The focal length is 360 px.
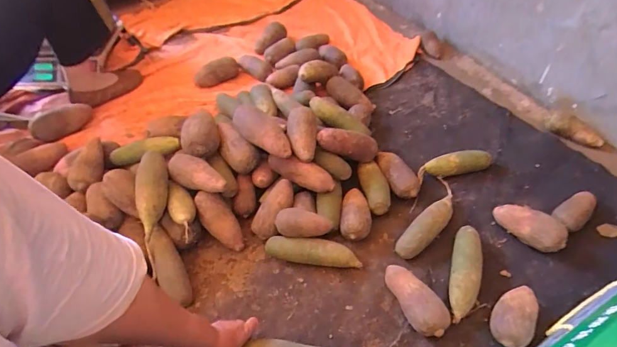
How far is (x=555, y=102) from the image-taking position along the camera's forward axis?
1020mm

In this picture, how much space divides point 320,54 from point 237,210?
0.595 meters

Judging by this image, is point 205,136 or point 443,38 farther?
point 443,38

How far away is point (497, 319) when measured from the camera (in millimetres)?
655

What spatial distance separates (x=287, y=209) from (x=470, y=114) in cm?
66.0

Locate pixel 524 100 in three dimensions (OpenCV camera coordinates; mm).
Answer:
(658, -221, 1064)

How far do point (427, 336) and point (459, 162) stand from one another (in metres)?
0.425

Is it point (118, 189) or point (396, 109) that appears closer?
point (118, 189)

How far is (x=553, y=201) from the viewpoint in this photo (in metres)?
0.854

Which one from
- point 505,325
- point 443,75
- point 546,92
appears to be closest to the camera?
point 505,325

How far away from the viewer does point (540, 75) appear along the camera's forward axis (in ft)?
3.310

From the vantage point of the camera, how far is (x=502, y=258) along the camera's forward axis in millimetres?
767

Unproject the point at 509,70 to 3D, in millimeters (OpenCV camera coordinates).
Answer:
(639, -329, 1113)

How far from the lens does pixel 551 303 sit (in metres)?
0.708

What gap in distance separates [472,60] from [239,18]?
80.9 centimetres

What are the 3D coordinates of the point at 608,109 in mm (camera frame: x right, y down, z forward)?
(784, -167, 901)

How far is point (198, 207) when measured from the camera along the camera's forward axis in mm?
792

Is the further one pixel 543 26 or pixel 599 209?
pixel 543 26

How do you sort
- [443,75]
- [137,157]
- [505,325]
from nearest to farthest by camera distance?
[505,325]
[137,157]
[443,75]

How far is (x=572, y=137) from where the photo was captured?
943 mm

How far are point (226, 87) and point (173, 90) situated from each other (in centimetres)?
15.7

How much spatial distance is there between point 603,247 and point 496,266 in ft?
0.825

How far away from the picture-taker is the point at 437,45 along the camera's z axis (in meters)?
1.201
